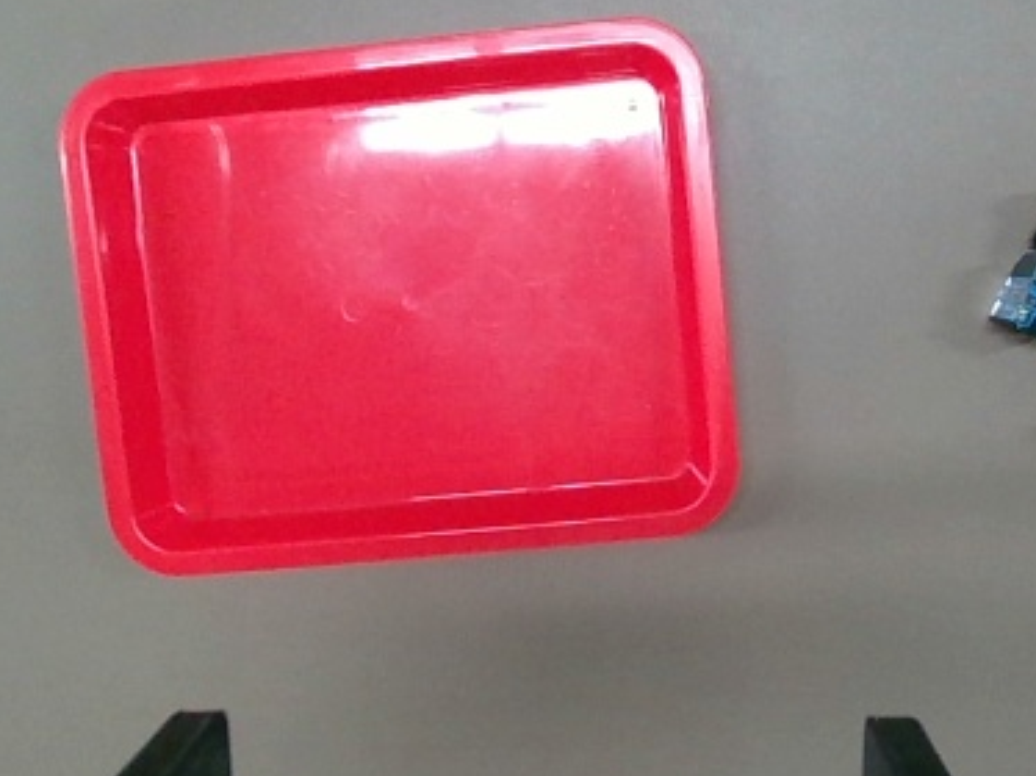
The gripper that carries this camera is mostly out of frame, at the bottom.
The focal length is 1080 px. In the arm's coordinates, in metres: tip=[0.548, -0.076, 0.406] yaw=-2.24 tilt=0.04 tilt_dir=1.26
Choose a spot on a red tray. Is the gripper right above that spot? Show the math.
Red tray: pixel (403, 306)
Spot straight below the gripper: (632, 369)
Offset right in the picture ≈ -0.123 m
Offset up in the picture ≈ 0.036 m
Picture right, in the arm's axes = (cos(yaw), sin(yaw)) = (cos(-2.24), sin(-2.24)) = (-0.620, -0.784)
Picture up, in the arm's axes = (-sin(yaw), cos(yaw)) = (0.784, -0.620)
Move = offset right · picture right + offset up · picture up = -0.123 · (-0.620, -0.784) + 0.036 · (0.784, -0.620) = (0.104, 0.074) m
Goal = tip + move = (0.548, -0.076) + (0.104, 0.074) = (0.652, -0.002) m
Distance to move = √(0.104² + 0.074²) = 0.128 m
Lined up (within 0.02 m)? 0.128 ≥ 0.02, so no
